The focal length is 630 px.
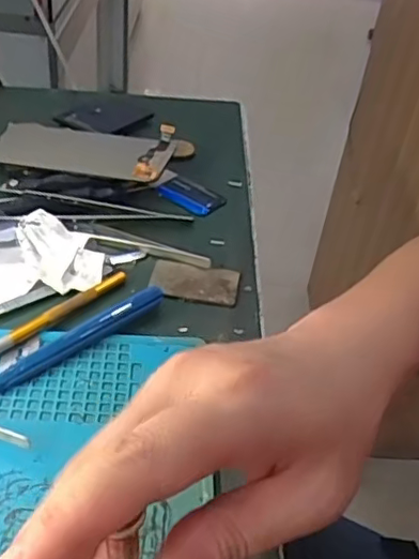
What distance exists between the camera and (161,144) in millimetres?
533

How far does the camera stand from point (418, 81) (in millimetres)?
979

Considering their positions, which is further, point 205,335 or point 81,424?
point 205,335

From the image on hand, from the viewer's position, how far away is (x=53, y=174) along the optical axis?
0.503m

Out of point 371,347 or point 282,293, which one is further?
point 282,293

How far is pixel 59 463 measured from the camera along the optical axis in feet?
1.024

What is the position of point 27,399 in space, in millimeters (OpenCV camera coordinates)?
(-103, 68, 344)

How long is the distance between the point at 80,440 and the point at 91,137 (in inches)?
11.95

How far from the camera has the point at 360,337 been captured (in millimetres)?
240

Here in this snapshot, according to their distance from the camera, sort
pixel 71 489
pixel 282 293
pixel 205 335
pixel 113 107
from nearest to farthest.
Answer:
pixel 71 489, pixel 205 335, pixel 113 107, pixel 282 293

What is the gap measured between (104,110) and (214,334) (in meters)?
0.302

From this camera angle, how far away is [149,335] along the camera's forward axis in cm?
39.4

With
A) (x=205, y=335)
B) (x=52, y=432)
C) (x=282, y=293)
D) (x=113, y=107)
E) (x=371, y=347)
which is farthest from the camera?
(x=282, y=293)

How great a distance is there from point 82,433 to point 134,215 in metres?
0.198

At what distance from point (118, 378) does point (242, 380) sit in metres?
0.193

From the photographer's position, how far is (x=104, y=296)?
414mm

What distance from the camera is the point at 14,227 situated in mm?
449

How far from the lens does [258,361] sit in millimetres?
196

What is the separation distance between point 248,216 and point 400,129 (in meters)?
0.621

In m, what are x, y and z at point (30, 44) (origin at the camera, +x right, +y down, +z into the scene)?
(-0.334, -0.433, 1.195)

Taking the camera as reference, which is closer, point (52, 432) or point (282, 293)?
point (52, 432)

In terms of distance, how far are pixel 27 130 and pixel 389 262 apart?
35.7 centimetres

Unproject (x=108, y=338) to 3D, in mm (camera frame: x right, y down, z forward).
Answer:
(-63, 37, 385)
